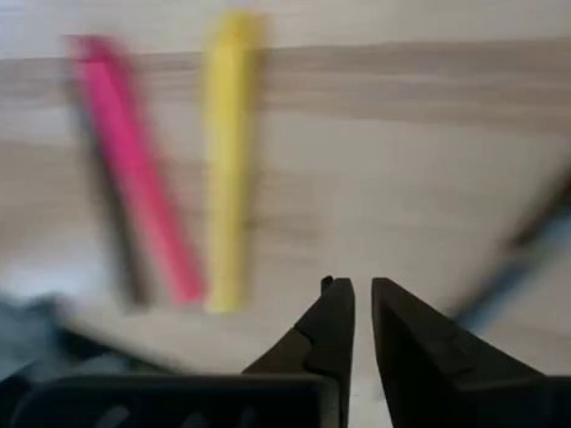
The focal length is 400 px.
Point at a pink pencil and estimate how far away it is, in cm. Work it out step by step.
Position in the image: (101, 67)
Opposite edges: (89, 36), (184, 301)
Size in pixels = √((184 − 89)² + (301 − 36)²) = 282 px
Physical size ≈ 13.2 cm
Depth = focal length × physical size / size in pixels = 400 × 13.2 / 282 = 18.7 cm
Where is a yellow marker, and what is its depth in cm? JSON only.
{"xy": [230, 57], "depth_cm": 14.1}
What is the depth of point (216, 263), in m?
0.188
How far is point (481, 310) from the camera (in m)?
0.141
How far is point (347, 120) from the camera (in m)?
0.135
